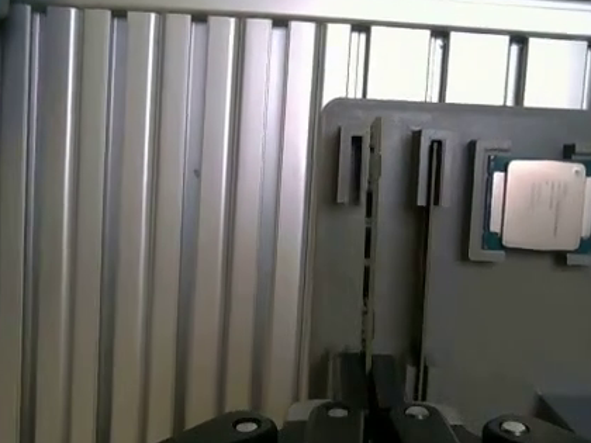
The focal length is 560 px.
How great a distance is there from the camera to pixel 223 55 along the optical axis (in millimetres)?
275

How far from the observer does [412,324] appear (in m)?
0.274

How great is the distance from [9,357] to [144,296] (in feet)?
0.253

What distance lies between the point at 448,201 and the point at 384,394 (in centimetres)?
14.2

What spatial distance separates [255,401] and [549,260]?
0.541ft

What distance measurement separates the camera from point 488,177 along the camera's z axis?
0.257 m

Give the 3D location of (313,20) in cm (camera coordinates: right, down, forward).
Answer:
(0.9, -10.0, 27.3)

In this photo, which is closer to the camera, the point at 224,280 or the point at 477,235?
the point at 477,235

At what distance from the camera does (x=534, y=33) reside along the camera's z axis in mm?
269

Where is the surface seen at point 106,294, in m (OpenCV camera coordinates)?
(-0.097, 0.037, 0.288)

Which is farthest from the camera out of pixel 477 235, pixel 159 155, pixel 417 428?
pixel 159 155

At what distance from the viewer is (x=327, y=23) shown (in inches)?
10.72

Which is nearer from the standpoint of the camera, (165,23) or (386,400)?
(386,400)

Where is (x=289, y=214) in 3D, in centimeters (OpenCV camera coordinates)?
(-0.3, -0.4, 28.0)

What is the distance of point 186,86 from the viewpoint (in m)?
0.278

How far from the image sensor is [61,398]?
29.1 cm

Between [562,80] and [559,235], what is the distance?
0.079m

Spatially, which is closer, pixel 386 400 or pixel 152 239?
pixel 386 400

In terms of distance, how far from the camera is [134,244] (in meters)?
0.284

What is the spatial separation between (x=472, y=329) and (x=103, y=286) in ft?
0.615

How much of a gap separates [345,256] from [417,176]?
0.054 metres

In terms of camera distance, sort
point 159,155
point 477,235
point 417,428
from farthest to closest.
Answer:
1. point 159,155
2. point 477,235
3. point 417,428

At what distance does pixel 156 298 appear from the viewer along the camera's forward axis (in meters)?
0.286
